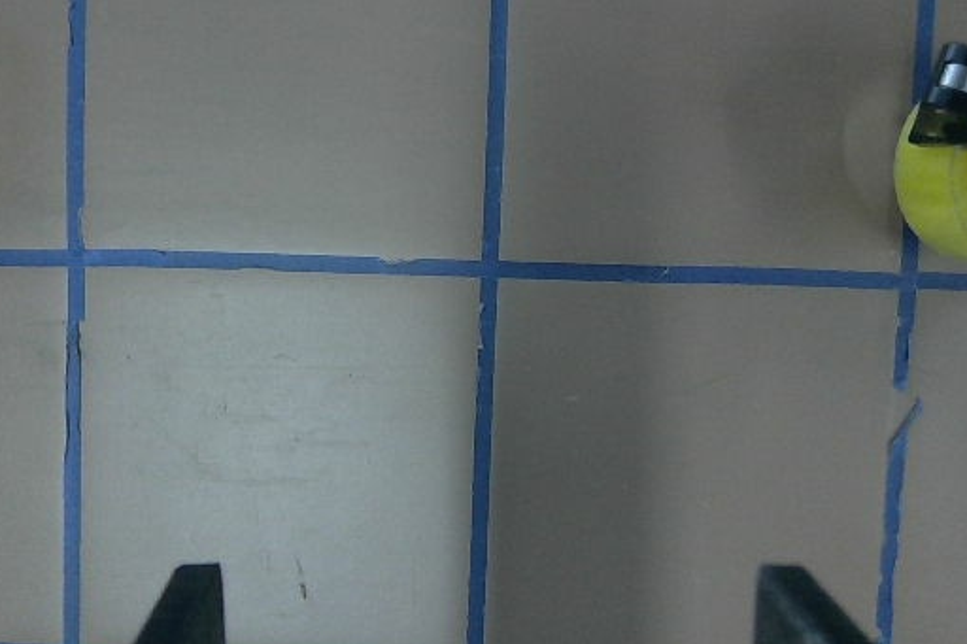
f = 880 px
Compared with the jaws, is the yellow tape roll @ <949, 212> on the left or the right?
From what I can see, right.

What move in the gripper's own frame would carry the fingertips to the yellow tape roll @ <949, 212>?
Shift 26.7 centimeters to the right, 5.4 centimeters up and 31.1 centimeters forward.

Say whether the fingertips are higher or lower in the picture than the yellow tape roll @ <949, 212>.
In the picture, the fingertips appear lower than the yellow tape roll @ <949, 212>.

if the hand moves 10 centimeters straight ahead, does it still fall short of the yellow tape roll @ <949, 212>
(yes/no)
Yes.

